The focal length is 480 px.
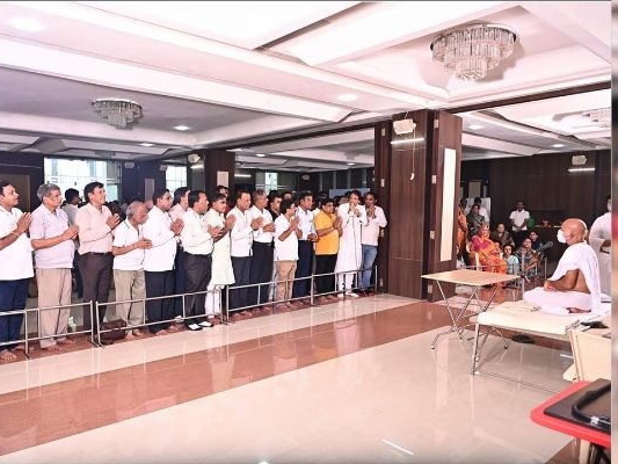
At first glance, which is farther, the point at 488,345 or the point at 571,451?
the point at 488,345

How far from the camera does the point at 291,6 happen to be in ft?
9.37

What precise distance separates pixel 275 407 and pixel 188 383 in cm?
66

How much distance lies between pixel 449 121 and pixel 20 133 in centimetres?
622

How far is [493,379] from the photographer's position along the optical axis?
3340 millimetres

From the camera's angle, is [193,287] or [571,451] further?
[193,287]

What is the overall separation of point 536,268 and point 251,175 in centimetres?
848

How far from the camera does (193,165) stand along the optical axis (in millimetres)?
9816

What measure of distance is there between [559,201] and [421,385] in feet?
30.5

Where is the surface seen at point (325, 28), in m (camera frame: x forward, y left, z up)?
(3.43, -0.11, 1.43)

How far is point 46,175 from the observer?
9.91 m

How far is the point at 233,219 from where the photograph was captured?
4.71 meters

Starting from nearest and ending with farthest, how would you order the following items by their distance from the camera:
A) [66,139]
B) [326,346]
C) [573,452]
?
[573,452]
[326,346]
[66,139]

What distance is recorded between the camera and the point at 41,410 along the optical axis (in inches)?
101

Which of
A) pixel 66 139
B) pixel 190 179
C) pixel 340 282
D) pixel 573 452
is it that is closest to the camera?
pixel 573 452

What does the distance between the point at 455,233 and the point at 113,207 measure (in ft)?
13.8

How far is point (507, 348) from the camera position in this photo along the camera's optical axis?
13.5 feet

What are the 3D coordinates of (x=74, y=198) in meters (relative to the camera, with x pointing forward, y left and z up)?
(5.63, 2.83, 0.40)

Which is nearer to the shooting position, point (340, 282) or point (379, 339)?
point (379, 339)

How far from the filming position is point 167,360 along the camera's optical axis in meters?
3.47

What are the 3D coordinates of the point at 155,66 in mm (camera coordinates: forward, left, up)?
(3865, 1254, 1352)

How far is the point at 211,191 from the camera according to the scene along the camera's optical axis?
366 inches

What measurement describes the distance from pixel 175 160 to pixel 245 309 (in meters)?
6.61
